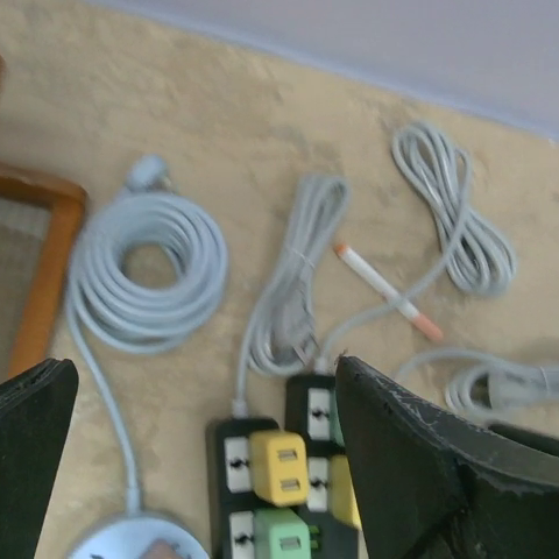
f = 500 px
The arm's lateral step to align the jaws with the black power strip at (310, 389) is 0.068 m right.
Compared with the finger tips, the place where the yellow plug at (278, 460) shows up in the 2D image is lower.
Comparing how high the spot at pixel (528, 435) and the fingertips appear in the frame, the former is lower.
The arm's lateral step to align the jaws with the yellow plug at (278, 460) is 0.038 m right.
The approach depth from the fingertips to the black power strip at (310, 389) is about 0.114 m.
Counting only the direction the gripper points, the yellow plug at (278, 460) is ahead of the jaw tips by 0.048 m.
